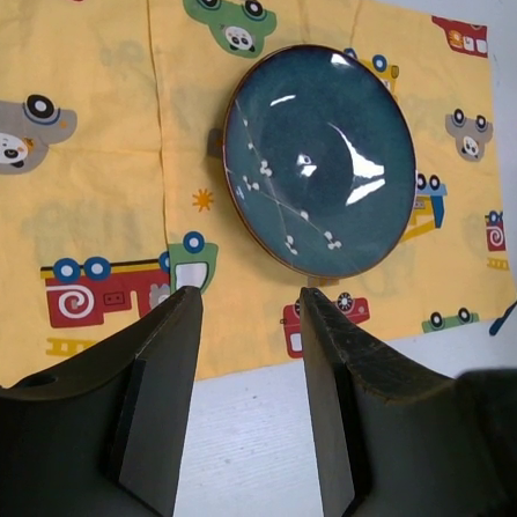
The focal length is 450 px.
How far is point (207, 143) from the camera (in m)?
0.382
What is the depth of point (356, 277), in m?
0.453
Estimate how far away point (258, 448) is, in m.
0.394
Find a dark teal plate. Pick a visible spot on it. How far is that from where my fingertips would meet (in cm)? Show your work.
Where the fingertips would meet: at (248, 295), depth ≈ 14.9 cm
Dark teal plate: at (320, 164), depth ≈ 43.2 cm
Forward = object depth − fingertip depth = 43.2 − 14.9 = 28.3 cm
Right of the fingertips ≈ 5.8 cm
Down from the fingertips ≈ -9.3 cm
Total distance = √(forward² + right² + down²) = √(28.3² + 5.8² + (-9.3)²) = 30.3 cm
